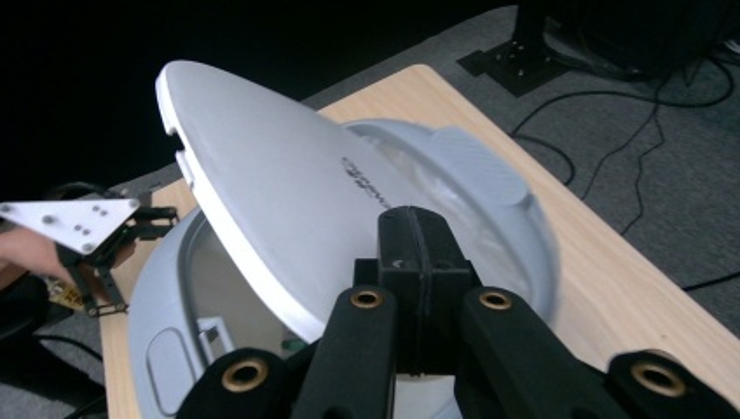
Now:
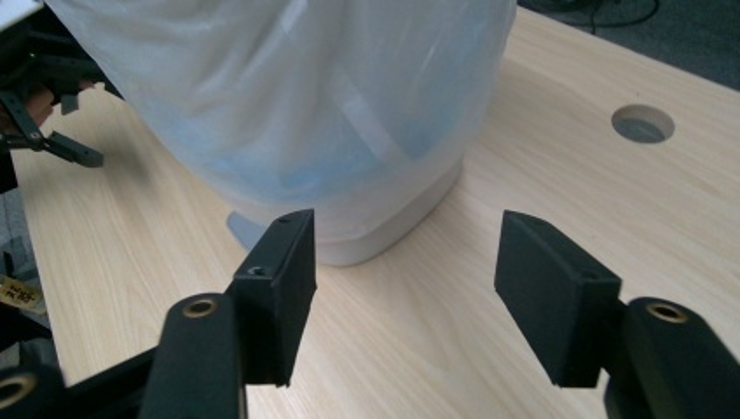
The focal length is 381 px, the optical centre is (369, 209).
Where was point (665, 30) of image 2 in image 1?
[735, 119]
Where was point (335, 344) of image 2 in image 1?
out of view
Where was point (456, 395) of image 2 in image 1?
out of view
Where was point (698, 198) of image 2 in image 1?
out of view
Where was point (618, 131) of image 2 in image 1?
hidden
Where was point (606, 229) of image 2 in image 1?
out of view
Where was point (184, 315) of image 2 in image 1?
on the gripper
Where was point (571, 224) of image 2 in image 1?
out of view
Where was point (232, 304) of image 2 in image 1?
on the gripper
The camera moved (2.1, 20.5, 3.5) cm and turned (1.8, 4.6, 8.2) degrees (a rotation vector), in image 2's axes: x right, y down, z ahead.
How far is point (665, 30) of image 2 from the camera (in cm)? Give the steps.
Same point in image 1: (735, 119)
Lens distortion: small
With the camera's turn undone = (735, 119) rotated by (-1.8, -4.6, -8.2) degrees = (664, 92)
Shift in y = 92 - 30 = 62 px
Pixels from centre = 92 - 209 = -117 px
Depth = (focal length * move down - pixels from centre * move ahead) / shift = (381 * 20.5 - (-117) * 3.5) / 62 = (7810.5 - (-409.5)) / 62 = 8220 / 62 = 132.6 cm
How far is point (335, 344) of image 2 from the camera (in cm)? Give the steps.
Same point in image 1: out of view, so can't triangulate
Depth by eye ~ 27.6 cm
